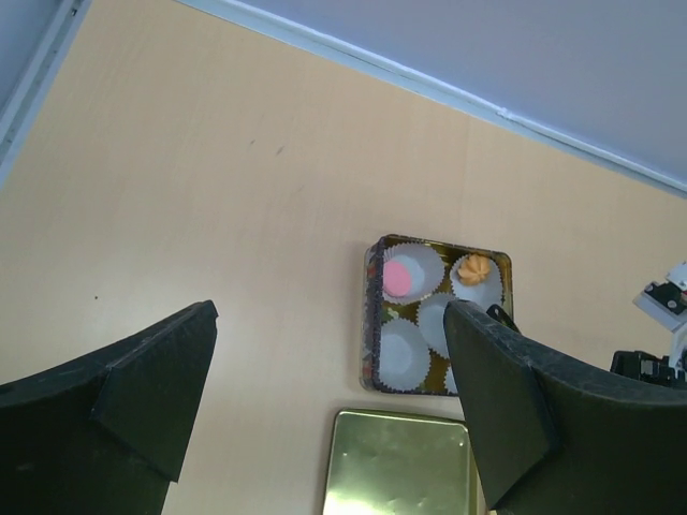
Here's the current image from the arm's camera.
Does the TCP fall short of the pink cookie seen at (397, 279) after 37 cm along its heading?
no
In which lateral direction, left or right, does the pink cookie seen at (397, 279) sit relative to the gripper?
right
